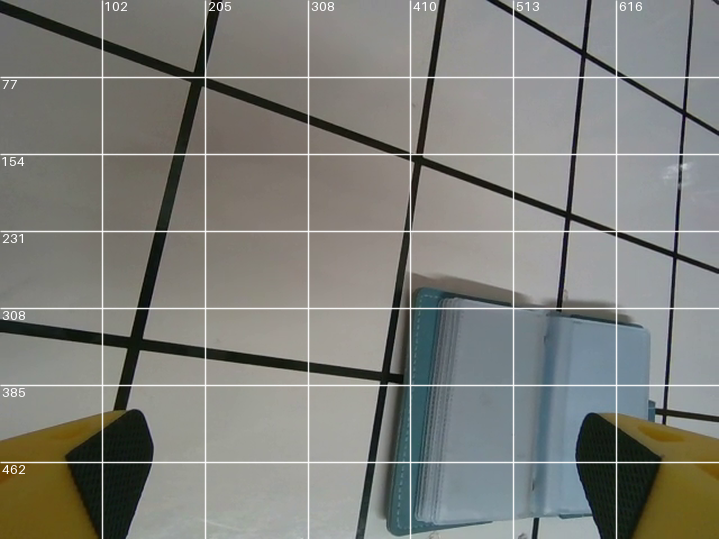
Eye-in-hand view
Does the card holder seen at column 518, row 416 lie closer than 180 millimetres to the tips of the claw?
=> yes
